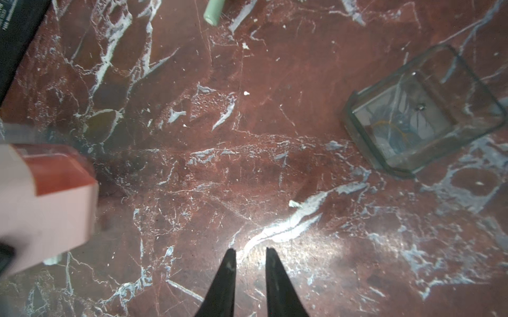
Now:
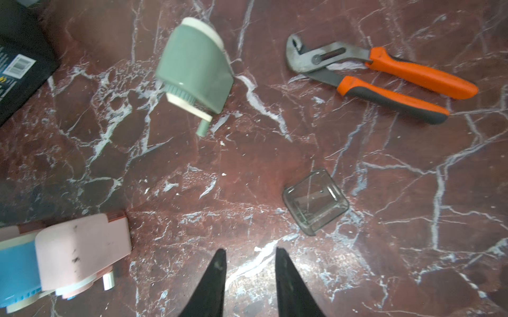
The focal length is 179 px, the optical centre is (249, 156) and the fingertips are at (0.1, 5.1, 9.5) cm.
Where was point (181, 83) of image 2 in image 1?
out of view
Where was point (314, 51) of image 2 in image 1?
out of view
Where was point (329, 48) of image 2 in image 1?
out of view
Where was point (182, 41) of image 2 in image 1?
out of view
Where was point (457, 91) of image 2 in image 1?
out of view
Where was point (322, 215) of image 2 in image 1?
[417, 152]
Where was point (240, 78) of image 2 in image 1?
out of view
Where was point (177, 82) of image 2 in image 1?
out of view
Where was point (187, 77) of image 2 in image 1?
out of view
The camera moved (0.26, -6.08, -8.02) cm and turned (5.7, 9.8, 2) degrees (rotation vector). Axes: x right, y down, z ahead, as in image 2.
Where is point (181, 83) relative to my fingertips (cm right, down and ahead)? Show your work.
Match in image 1: out of view, so can't triangulate
Depth ~ 17.7 cm
Right of the camera ~ -6.7 cm
Down from the camera ~ -6.7 cm
From the fingertips = (right, down, depth) - fingertips = (-6.7, -6.7, 17.7) - (0.1, 5.1, 9.5) = (-6.8, -11.8, 8.2) cm
If I closed now, would that point be between the fingertips? no
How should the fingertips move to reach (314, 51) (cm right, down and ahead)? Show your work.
Match in image 1: out of view, so can't triangulate
Depth ~ 21.8 cm
Right of the camera ~ 8.0 cm
Down from the camera ~ -11.9 cm
From the fingertips = (right, down, depth) - fingertips = (8.0, -11.9, 21.8) - (0.1, 5.1, 9.5) = (7.9, -17.0, 12.3) cm
If I closed now, would that point be between the fingertips? no
